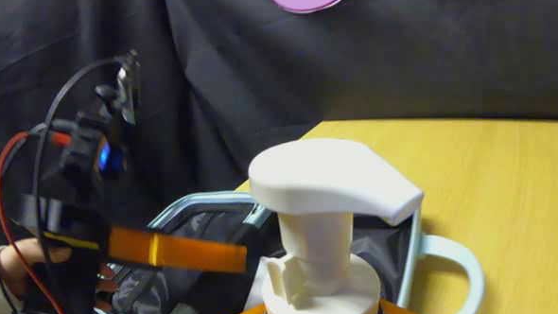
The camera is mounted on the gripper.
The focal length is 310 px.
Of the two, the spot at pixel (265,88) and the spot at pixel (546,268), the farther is the spot at pixel (265,88).
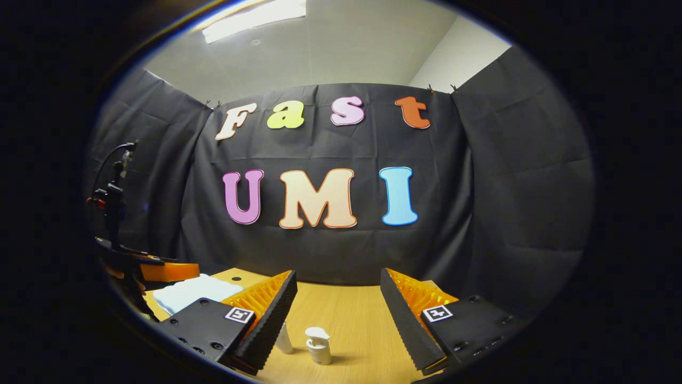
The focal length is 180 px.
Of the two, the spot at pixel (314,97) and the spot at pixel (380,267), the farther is the spot at pixel (314,97).
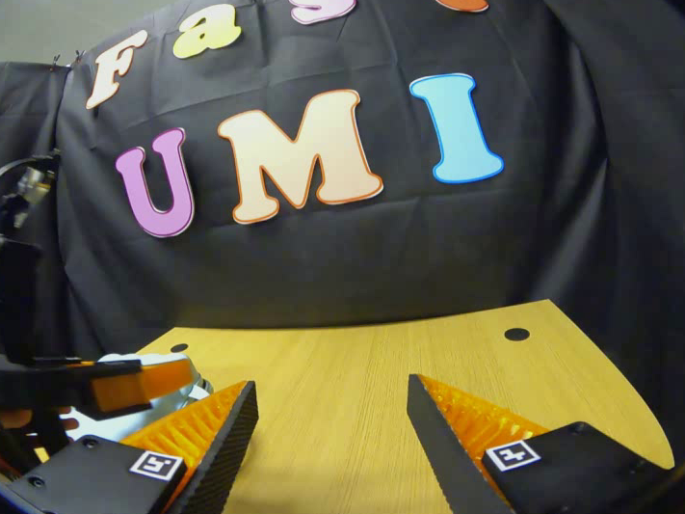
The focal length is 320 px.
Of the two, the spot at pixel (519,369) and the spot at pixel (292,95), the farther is the spot at pixel (292,95).
